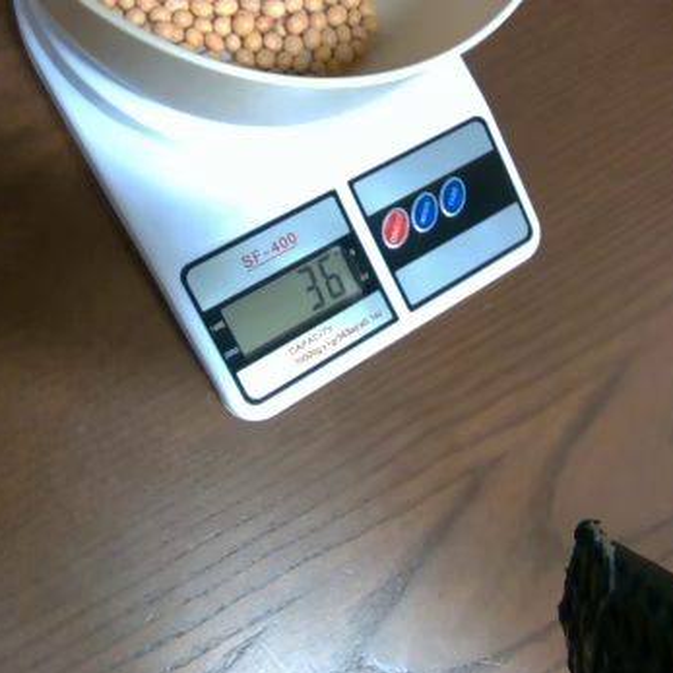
The side-to-side move that centers the gripper on the scale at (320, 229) is 1.8 centimetres to the right.
I need to move sideways to line up with the display, and the move is 1.7 centimetres to the right.
The display lies ahead of the gripper tips, along the gripper axis, by 14.7 centimetres.
Measured along the approach axis, the fingertips are short of the scale by 15.7 centimetres.
